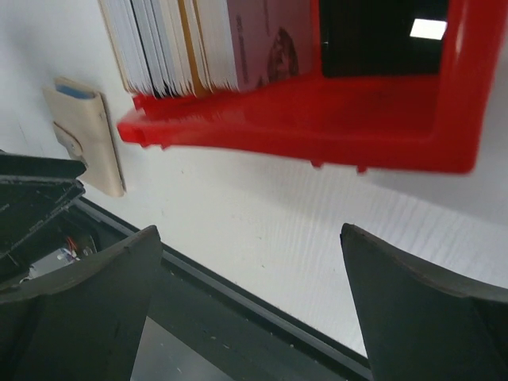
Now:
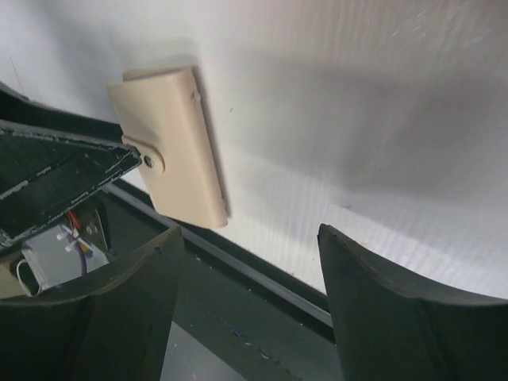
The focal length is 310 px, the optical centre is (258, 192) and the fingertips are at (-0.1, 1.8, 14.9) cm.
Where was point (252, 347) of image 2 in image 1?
[216, 340]
